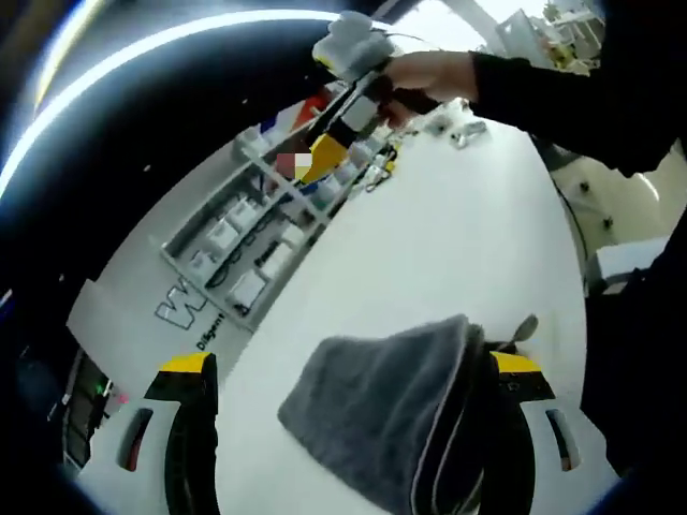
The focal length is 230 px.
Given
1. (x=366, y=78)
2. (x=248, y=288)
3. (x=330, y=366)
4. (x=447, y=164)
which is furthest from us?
(x=248, y=288)

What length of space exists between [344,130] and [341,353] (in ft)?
0.97

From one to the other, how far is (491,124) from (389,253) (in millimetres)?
506

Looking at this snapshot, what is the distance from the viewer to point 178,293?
209.4 cm

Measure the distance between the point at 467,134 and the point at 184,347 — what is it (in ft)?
9.74

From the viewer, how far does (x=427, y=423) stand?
0.12 metres

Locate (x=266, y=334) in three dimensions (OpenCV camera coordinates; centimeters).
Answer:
(-32.6, 31.1, 84.0)

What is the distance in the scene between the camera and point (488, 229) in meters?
0.28

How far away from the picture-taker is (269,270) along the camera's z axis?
2.48 m

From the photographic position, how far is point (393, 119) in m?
0.25

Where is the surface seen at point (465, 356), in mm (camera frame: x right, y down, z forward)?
(83, 70, 133)

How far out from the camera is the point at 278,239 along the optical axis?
296.3 cm

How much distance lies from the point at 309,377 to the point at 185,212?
116.80 inches

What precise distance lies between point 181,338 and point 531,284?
2.88 metres

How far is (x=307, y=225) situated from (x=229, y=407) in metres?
2.82

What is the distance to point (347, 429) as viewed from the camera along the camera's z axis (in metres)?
0.20

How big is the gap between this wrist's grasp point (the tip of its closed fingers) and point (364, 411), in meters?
0.14

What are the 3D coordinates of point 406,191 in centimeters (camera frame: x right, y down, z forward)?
(18.7, -20.9, 68.6)

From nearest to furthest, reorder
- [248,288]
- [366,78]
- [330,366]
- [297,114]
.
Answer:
1. [366,78]
2. [330,366]
3. [248,288]
4. [297,114]

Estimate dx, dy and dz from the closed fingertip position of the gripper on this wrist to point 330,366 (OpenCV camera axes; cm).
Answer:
(-2.4, 11.6, 19.3)

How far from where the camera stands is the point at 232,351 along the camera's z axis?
226.1cm

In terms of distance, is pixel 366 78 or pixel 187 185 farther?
pixel 187 185

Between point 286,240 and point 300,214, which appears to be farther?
point 300,214

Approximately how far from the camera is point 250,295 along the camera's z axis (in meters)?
2.26

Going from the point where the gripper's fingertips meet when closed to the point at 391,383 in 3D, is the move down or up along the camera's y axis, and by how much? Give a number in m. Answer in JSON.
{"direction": "down", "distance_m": 0.075}

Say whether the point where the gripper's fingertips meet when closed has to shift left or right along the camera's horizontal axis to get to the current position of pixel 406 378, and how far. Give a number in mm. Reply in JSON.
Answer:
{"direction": "right", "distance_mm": 57}

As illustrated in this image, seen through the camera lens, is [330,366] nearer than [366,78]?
No
